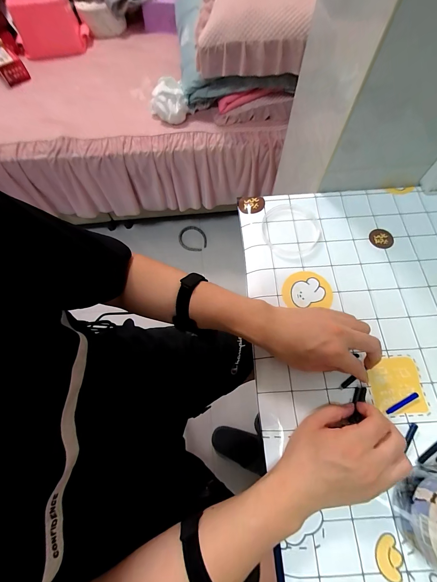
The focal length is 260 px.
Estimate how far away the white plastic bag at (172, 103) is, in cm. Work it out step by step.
Edge pixels: (169, 77), (169, 124)
Physical size ≈ 16.4 cm
Apparent size = 124 - 77 = 47 px
Distance = focal length × physical size / apparent size = 260 × 16.4 / 47 = 90.7 cm
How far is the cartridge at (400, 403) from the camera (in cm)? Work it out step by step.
Edge pixels: (386, 413), (418, 394)
Physical size ≈ 5.1 cm
Apparent size = √((418 - 386)² + (413 - 394)²) = 37 px
Distance = focal length × physical size / apparent size = 260 × 5.1 / 37 = 35.8 cm
